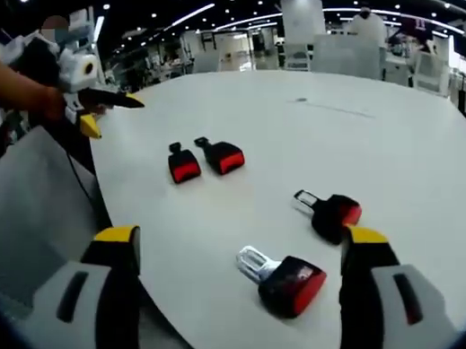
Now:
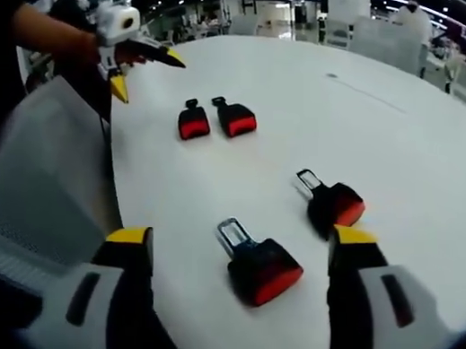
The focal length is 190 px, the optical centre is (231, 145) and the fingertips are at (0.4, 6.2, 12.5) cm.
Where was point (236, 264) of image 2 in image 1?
[263, 286]
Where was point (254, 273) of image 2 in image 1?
[284, 289]
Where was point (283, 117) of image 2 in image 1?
[265, 147]
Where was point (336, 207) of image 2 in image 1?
[337, 215]
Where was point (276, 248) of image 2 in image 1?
[297, 261]
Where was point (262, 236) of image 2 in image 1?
[280, 256]
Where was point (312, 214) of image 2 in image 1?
[317, 227]
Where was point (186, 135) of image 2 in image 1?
[179, 179]
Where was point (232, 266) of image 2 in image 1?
[260, 289]
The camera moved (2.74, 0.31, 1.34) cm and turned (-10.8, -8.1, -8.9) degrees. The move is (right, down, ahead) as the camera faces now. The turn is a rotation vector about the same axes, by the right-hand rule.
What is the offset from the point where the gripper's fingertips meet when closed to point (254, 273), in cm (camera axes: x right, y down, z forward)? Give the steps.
Same point in image 1: (284, 289)
Lens distortion: too large to triangulate
Depth by eye ≈ 11.8 cm
Right of the camera ≈ 1.7 cm
Down from the camera ≈ 9.6 cm
Offset = (right, down, depth) - fingertips = (1.7, 9.6, 11.8) - (0.4, 6.2, 12.5) = (1.3, 3.4, -0.7) cm
Between the fingers? no
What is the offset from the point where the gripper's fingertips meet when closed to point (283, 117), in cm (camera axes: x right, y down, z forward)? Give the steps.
Same point in image 1: (265, 147)
Lens distortion: too large to triangulate
Depth by eye ≈ 33.9 cm
Right of the camera ≈ 9.5 cm
Down from the camera ≈ -5.2 cm
Offset = (right, down, depth) - fingertips = (9.5, -5.2, 33.9) - (0.4, 6.2, 12.5) = (9.1, -11.4, 21.4) cm
Between the fingers? no
